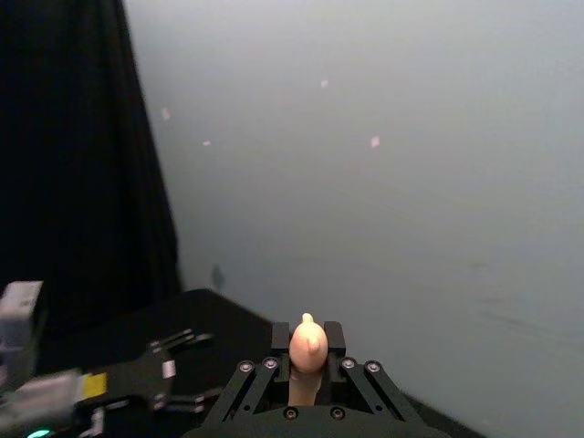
(1) Are the camera and point (245,157) separated by more than 30 centimeters?
Solution: Yes.
(2) Point (407,411) vs point (449,265): is the first one farther from the camera?
Solution: No.
(3) Which of these is closer to the viewer: point (217,331) or point (311,36)?
Solution: Point (311,36).
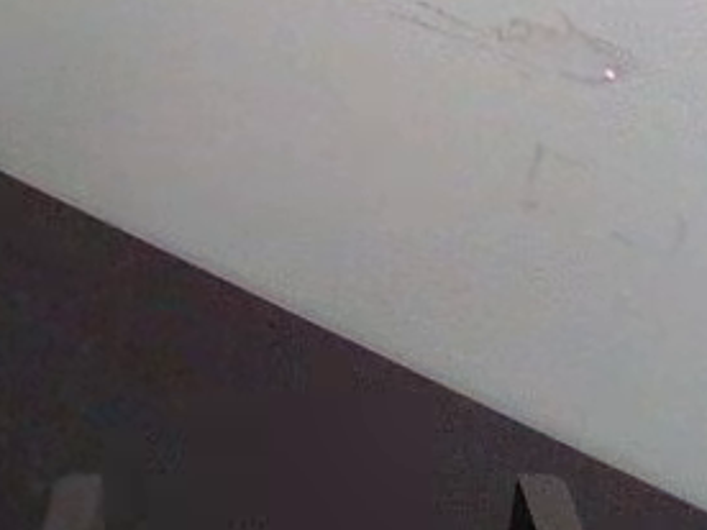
(4) Are the camera and point (347,474) separated by more than 60 centimeters?
Solution: No.
